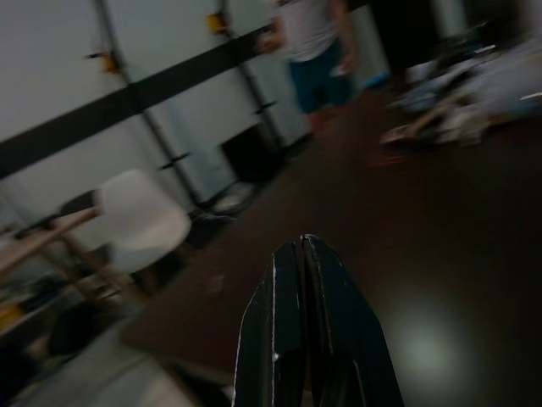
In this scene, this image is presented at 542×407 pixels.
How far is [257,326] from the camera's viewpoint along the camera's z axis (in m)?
0.075

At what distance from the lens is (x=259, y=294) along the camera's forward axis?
8.4 cm

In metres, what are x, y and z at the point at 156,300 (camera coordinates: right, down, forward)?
(-0.174, 0.151, 0.516)

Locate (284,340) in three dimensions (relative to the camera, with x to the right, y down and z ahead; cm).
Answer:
(0.2, 2.8, 6.9)

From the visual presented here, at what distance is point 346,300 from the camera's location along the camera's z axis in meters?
0.079

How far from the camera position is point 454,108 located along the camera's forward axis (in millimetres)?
562

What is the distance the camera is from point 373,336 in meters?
0.074

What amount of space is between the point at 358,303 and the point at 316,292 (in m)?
0.011

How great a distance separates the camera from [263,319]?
0.247ft

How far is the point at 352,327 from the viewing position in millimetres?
73

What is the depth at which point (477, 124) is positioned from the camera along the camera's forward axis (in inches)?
20.32

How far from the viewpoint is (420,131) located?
1.915 ft

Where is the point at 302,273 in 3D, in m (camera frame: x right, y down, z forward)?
(0.008, 0.019, 0.087)

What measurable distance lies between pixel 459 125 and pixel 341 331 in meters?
0.560
